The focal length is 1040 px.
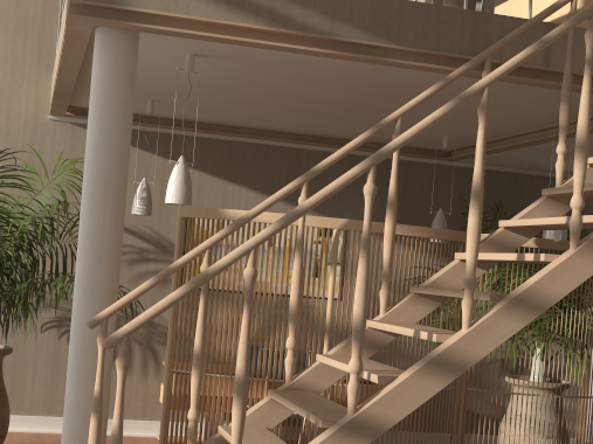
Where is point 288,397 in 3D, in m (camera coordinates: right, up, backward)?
(-0.03, -0.74, -4.33)

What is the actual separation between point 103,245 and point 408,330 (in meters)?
1.46

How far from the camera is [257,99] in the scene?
6.84 meters

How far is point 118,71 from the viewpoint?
472 cm

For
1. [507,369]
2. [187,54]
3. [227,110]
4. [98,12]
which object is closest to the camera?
[98,12]

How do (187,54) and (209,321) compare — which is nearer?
(209,321)

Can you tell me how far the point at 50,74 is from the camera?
792 cm

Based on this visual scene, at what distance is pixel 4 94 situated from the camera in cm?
783

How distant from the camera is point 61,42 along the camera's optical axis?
5597 millimetres

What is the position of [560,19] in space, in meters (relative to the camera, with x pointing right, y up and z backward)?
(1.81, 1.38, -7.14)

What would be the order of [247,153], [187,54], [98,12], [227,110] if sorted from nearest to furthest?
[98,12] < [187,54] < [227,110] < [247,153]

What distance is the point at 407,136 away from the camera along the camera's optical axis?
381 cm

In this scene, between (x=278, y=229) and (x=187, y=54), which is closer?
(x=278, y=229)

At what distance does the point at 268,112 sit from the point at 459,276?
2.89 metres

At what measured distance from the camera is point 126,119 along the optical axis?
15.6 ft

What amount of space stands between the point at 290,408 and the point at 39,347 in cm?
413

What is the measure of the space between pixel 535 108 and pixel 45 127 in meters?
3.71

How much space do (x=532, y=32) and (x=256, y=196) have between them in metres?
3.59

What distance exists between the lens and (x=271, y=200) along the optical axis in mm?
4627

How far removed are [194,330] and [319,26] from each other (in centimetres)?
153

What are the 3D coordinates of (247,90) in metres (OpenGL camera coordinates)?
(-0.31, 0.82, -6.51)

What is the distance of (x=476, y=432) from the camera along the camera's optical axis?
8.73 meters

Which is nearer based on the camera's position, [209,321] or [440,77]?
[209,321]
